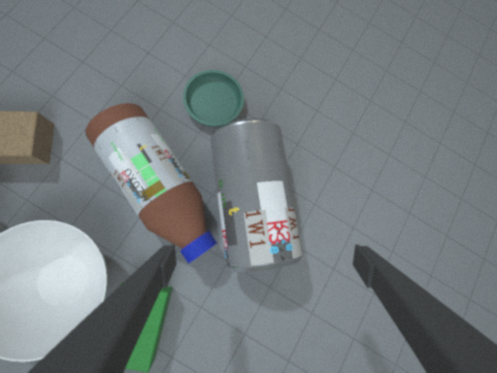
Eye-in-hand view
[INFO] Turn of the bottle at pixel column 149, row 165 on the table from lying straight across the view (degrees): 55
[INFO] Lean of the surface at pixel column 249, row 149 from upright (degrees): 84
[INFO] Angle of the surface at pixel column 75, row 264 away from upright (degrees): 89
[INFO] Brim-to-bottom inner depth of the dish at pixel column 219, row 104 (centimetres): 0.9
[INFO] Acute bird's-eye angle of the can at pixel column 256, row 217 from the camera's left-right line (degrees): 82
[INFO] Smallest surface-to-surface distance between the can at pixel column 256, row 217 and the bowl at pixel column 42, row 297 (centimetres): 9.3
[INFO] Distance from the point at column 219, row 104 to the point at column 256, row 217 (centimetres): 14.3
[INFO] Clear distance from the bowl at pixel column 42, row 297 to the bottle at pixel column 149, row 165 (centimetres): 3.8
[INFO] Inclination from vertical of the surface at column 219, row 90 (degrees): 90
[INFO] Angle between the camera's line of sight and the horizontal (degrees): 77
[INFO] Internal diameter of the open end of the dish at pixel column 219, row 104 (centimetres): 5.7
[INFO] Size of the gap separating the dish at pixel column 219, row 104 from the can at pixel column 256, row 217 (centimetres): 1.8
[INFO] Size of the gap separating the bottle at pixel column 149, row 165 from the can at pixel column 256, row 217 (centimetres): 0.5
